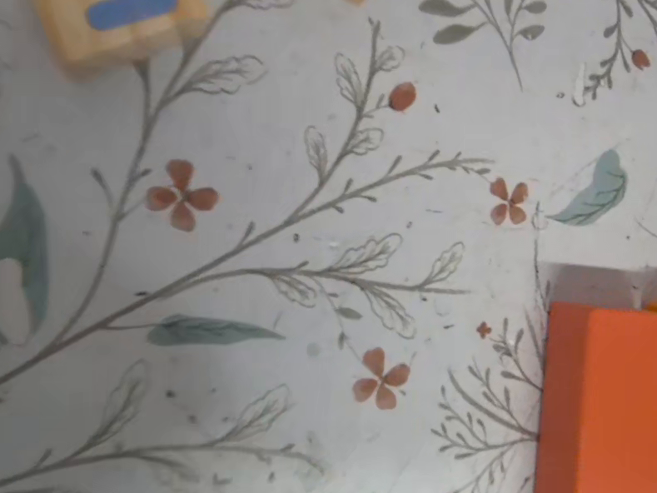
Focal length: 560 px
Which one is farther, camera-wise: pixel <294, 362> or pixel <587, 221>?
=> pixel <587, 221>
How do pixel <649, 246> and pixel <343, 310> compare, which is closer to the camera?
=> pixel <343, 310>
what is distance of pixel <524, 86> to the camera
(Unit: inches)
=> 5.9
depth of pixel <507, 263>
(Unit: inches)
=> 5.9
